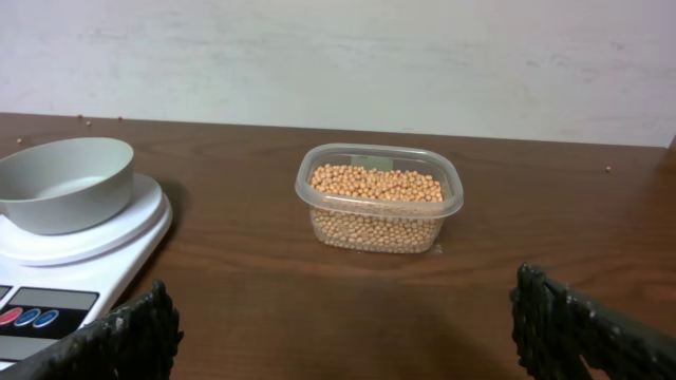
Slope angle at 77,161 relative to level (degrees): 71
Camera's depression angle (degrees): 33
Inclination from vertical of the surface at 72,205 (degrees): 10
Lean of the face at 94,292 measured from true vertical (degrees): 84
